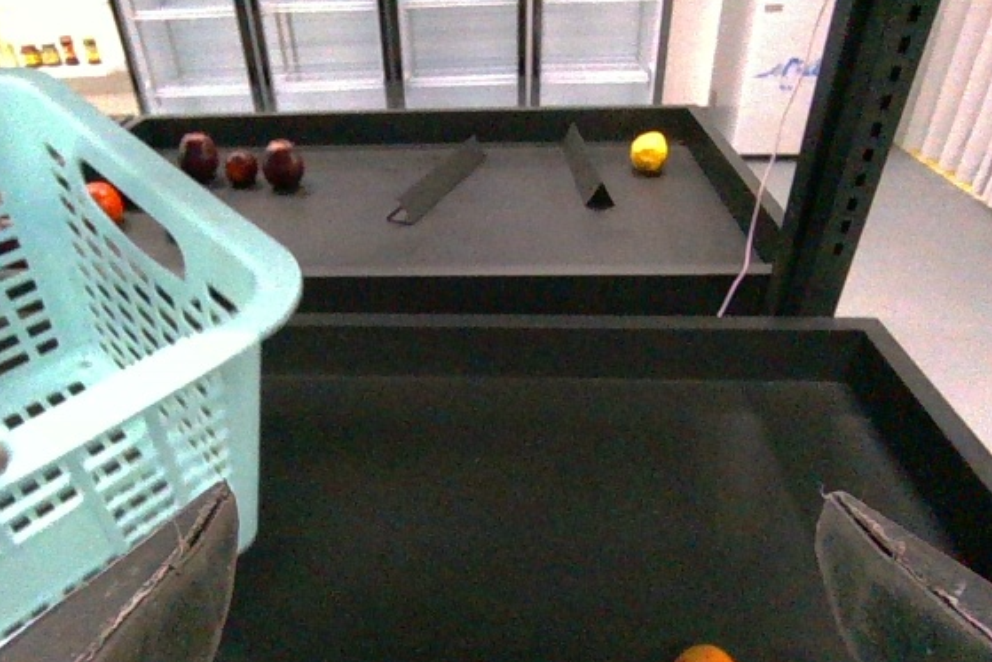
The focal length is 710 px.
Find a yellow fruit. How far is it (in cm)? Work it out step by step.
Position in the image: (648, 153)
Edge pixels: (648, 132), (648, 176)
Span in the image = 176 - 132 = 44 px
Actual span ≈ 8.2 cm
Distance = focal length · actual span / span in the image = 710 · 8.2 / 44 = 132.3 cm
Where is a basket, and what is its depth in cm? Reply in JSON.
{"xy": [78, 366], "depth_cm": 51.5}
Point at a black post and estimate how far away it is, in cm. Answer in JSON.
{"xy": [868, 98], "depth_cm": 65.1}
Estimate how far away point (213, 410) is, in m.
0.32
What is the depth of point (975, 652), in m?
0.07
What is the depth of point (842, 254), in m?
0.75
